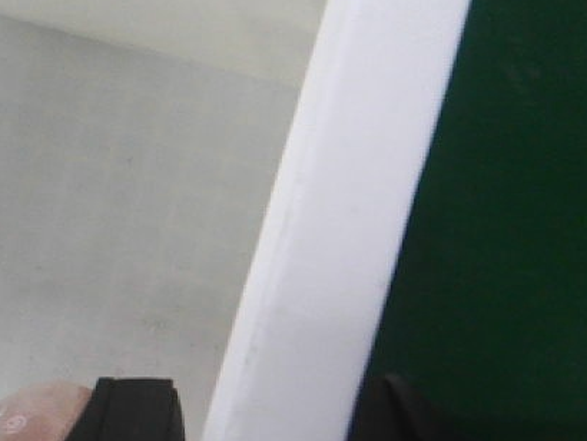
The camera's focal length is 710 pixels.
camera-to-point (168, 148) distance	12.6 inches
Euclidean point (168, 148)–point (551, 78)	8.2 inches
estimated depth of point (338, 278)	3.7 inches
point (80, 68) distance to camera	12.7 inches
